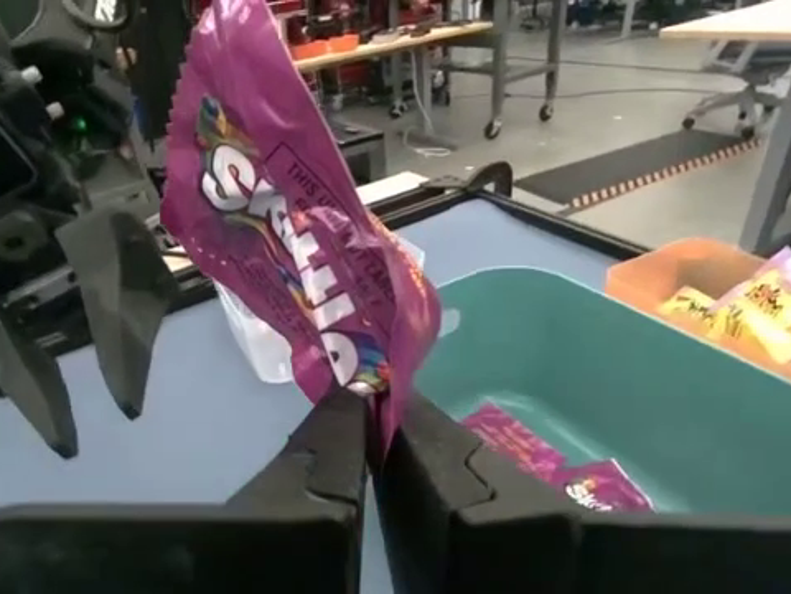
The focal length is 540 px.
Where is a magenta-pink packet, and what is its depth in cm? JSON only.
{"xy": [269, 220], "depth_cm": 9.9}
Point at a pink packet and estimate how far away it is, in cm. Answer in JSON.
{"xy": [594, 484], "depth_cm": 36.3}
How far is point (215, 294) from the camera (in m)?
0.657
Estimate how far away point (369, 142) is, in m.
2.379
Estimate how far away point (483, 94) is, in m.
4.459
